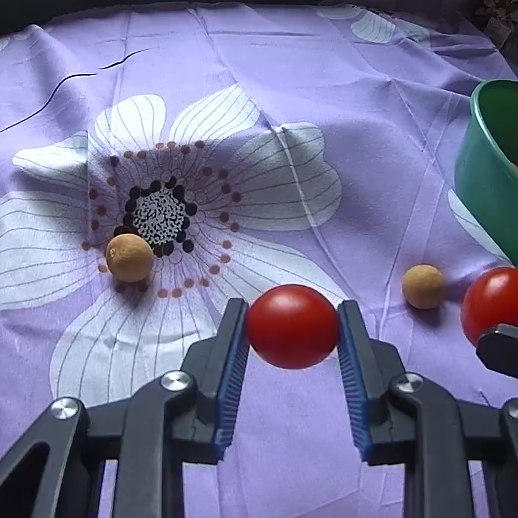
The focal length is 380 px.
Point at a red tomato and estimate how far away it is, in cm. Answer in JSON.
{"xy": [290, 326], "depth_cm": 10.3}
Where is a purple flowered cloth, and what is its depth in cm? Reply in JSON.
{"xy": [270, 147], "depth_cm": 24.4}
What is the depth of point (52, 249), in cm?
18.2
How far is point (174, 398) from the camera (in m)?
0.07
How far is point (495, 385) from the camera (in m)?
0.17
